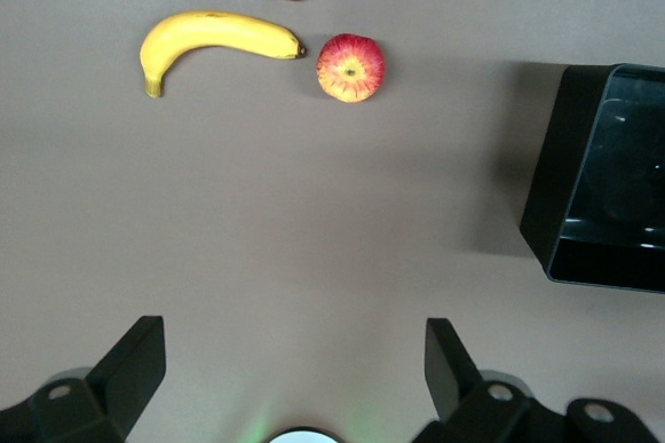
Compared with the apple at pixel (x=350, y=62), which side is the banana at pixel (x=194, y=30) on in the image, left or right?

left

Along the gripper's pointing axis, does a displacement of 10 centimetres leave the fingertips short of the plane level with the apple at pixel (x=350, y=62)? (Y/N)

Y

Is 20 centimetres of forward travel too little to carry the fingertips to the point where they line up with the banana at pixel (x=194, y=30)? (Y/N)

Y

